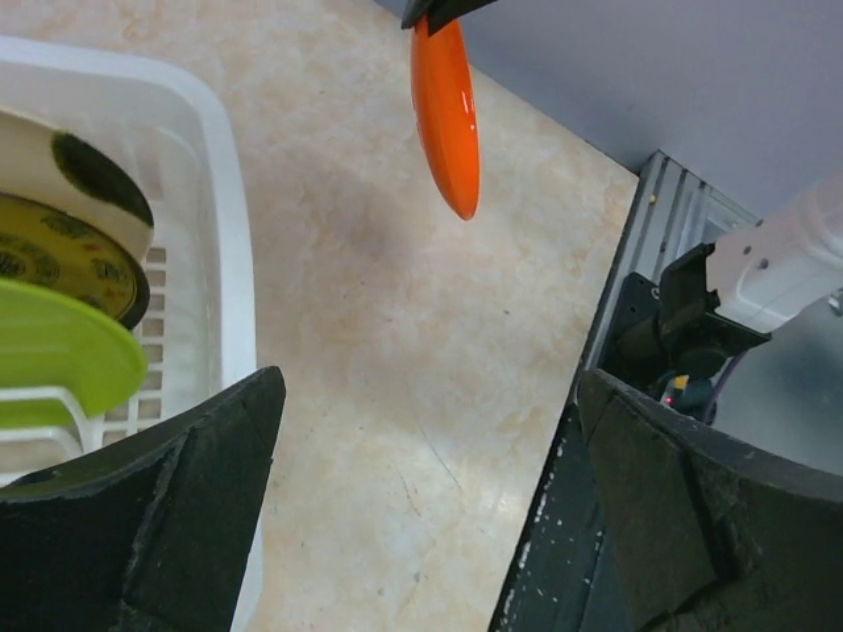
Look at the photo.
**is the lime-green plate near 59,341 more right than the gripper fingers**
No

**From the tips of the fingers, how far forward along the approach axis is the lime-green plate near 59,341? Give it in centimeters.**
7.9

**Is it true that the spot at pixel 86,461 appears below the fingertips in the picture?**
Yes

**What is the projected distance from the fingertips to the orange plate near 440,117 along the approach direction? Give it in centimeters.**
18.3

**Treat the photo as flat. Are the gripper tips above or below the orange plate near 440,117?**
Below

